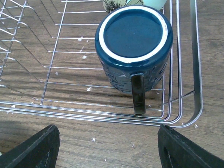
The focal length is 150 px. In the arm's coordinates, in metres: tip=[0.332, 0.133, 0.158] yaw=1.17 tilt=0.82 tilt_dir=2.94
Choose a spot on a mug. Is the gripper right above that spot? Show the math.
Mug: at (133, 48)
Where the gripper would land: (126, 135)
Offset right in the image ≈ 0.020 m
Offset up in the image ≈ 0.082 m
Image right, in the arm's axes = (cos(yaw), sin(yaw)) = (cos(1.17), sin(1.17)) = (0.390, 0.921)
Image up, in the arm's axes = (-sin(yaw), cos(yaw)) = (-0.921, 0.390)
Move = offset right × image right + offset up × image up = 0.020 × (0.390, 0.921) + 0.082 × (-0.921, 0.390) = (-0.068, 0.050) m
New position = tip + move = (0.332, 0.133) + (-0.068, 0.050) = (0.264, 0.183) m
Length of the move = √((-0.068)² + 0.050²) = 0.084 m
Lined up (within 0.02 m)? 0.084 ≥ 0.02, so no
